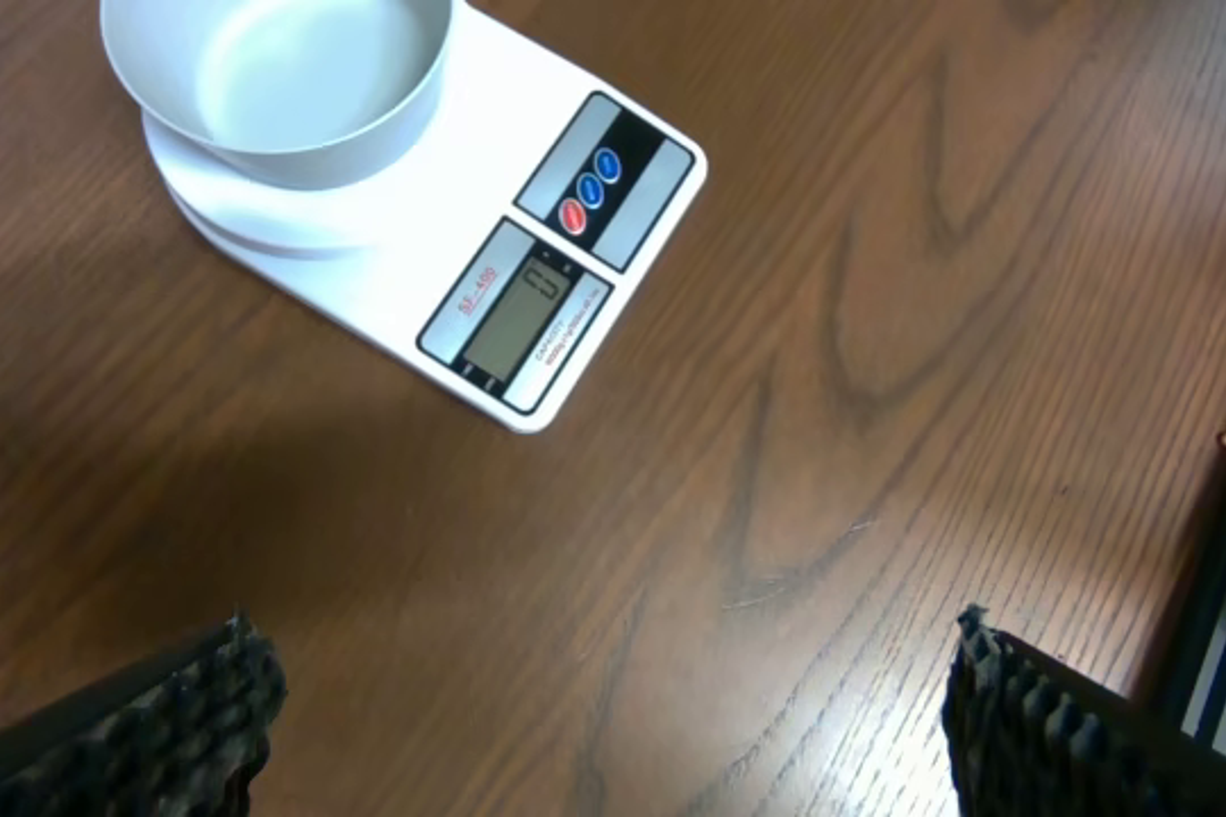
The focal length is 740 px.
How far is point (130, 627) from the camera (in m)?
0.28
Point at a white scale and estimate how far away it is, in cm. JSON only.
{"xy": [480, 253], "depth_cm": 30.4}
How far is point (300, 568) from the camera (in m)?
0.29
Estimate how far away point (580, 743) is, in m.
0.28
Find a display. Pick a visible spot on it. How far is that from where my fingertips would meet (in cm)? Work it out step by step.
Where the fingertips would meet: at (611, 669), depth ≈ 9.5 cm
Display: at (530, 302), depth ≈ 30.4 cm
Forward = object depth − fingertip depth = 30.4 − 9.5 = 20.9 cm
Right of the fingertips ≈ -3.6 cm
Down from the fingertips ≈ -7.7 cm
Distance = √(forward² + right² + down²) = √(20.9² + (-3.6)² + (-7.7)²) = 22.6 cm
